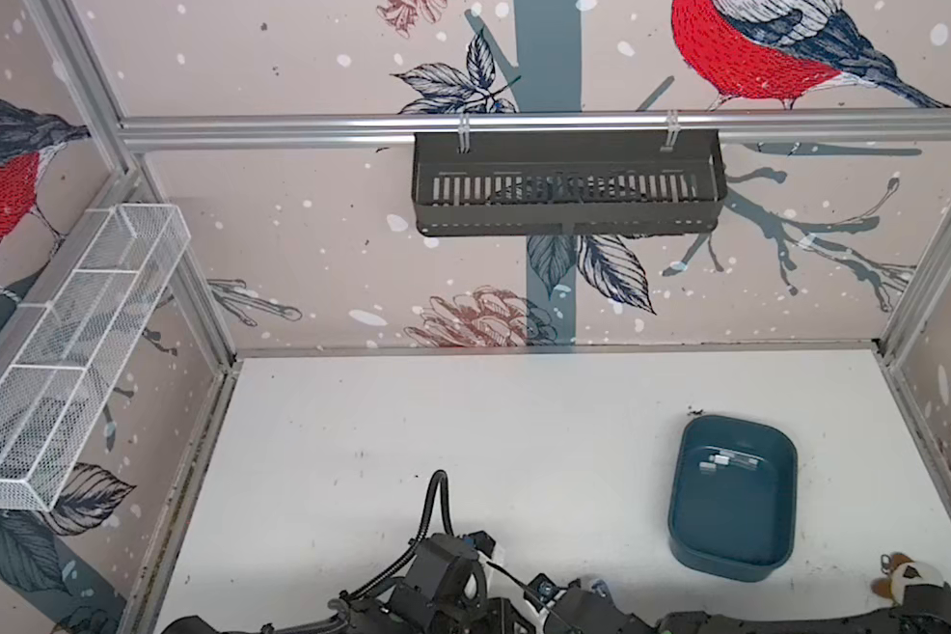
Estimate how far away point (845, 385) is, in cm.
119.1
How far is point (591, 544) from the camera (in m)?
0.985
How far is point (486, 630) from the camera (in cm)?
79.1
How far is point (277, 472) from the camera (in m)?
1.080
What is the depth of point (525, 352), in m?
1.279
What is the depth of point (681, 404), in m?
1.157
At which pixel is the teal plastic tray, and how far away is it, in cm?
(733, 482), 106.0 cm
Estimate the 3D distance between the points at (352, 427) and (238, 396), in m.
0.217
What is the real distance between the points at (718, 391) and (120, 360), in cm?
86.9
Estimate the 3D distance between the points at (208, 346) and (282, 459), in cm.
29.0
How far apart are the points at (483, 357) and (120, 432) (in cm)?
58.7
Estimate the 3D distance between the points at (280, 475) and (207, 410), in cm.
24.9
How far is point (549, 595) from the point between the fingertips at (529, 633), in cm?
14.2
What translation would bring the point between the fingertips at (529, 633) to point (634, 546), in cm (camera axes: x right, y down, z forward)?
14.9, -8.8, 10.7
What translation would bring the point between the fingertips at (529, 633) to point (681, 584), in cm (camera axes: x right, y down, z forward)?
20.3, -4.9, 5.2
